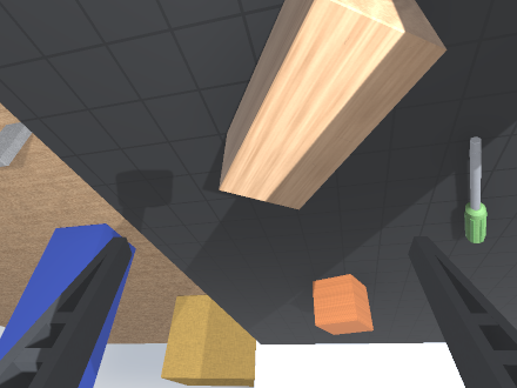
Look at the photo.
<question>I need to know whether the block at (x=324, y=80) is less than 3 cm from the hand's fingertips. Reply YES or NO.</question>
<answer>NO.</answer>
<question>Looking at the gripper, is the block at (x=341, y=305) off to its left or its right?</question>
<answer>Right.</answer>
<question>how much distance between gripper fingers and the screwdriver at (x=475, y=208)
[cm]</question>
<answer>Distance is 21.9 cm.</answer>
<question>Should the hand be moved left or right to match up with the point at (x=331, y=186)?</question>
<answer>The answer is right.</answer>
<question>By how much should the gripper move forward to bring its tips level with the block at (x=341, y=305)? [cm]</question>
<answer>Around 14.7 cm forward.</answer>
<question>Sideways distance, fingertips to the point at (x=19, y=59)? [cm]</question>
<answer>It comes to 13.6 cm left.</answer>
